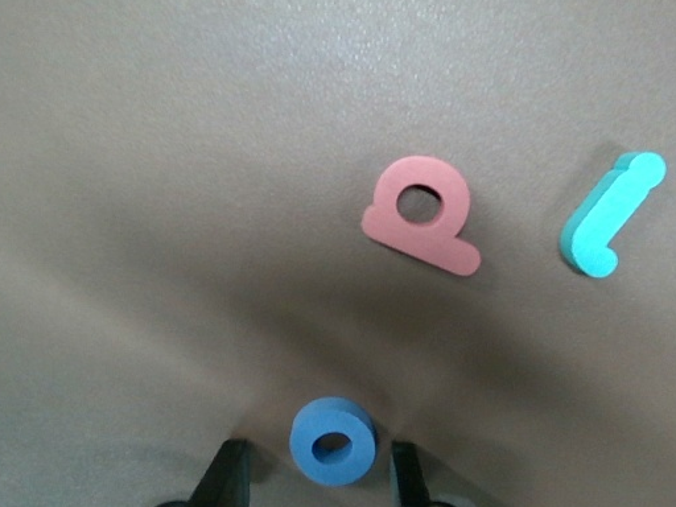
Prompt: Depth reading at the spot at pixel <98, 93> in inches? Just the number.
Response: 5.2

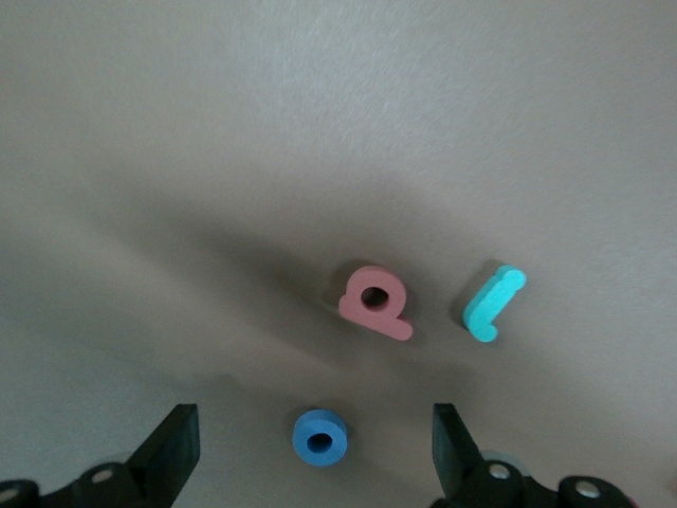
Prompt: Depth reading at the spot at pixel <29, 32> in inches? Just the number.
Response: 5.9

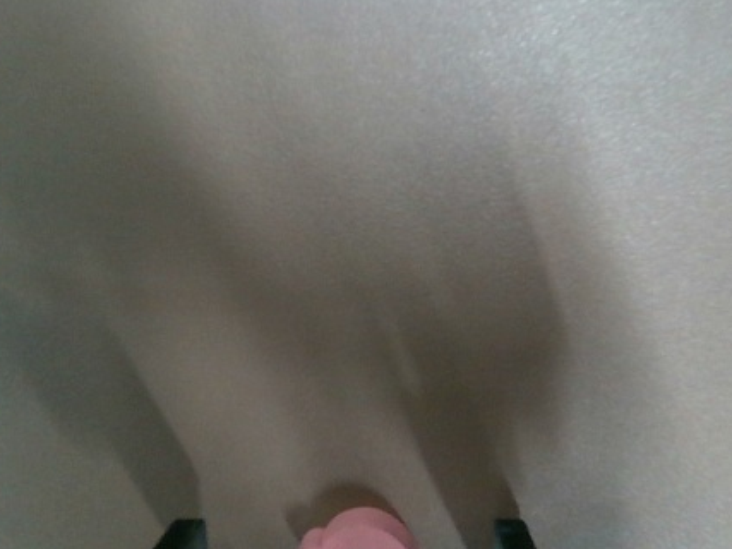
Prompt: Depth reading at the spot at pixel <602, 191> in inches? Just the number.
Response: 5.2

